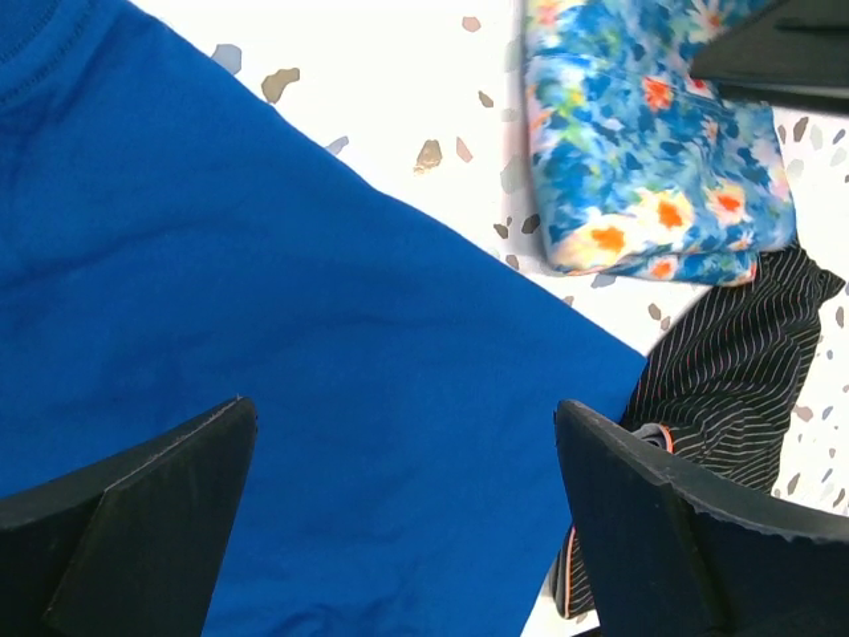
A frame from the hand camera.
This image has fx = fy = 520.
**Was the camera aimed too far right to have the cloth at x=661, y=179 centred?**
No.

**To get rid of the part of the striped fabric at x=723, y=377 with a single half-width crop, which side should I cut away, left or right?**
Right.

